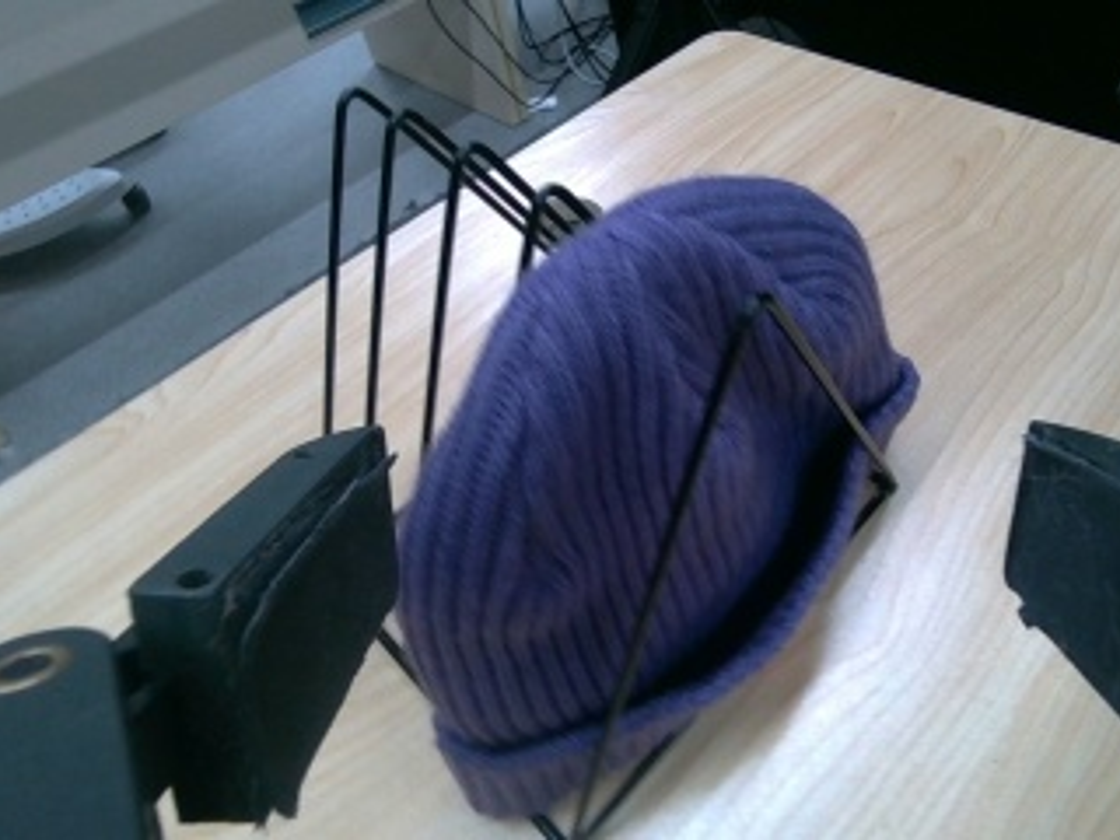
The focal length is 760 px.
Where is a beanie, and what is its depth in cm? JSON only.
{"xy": [649, 474], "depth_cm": 17.7}
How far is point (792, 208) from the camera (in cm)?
19.4
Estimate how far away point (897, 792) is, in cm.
25.1
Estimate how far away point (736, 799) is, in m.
0.255
